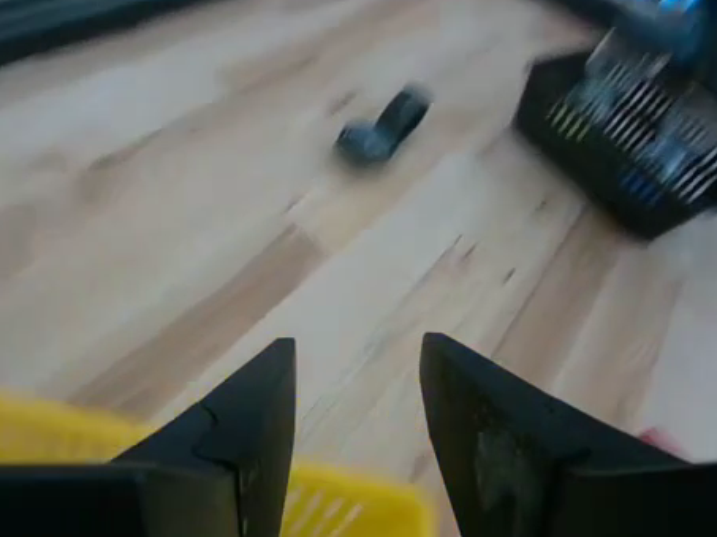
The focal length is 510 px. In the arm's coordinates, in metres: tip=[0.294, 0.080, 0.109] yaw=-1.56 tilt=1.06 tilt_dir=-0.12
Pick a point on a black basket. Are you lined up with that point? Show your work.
Black basket: pixel (641, 200)
Where the gripper would land if lowered vertically: (301, 459)
Gap right in the image ~ 0.224 m
Gap up in the image ~ 0.190 m
Image right, in the arm's axes = (cos(yaw), sin(yaw)) = (cos(-1.56), sin(-1.56)) = (0.011, -1.000)
Image up, in the arm's axes = (-sin(yaw), cos(yaw)) = (1.000, 0.011)
Move = gap right * image right + gap up * image up = 0.224 * (0.011, -1.000) + 0.190 * (1.000, 0.011) = (0.192, -0.222) m
Goal = tip + move = (0.294, 0.080) + (0.192, -0.222) = (0.486, -0.142) m
Distance to move = sqrt(0.192**2 + (-0.222)**2) = 0.294 m
Lined up (within 0.02 m)? 0.294 >= 0.02, so no
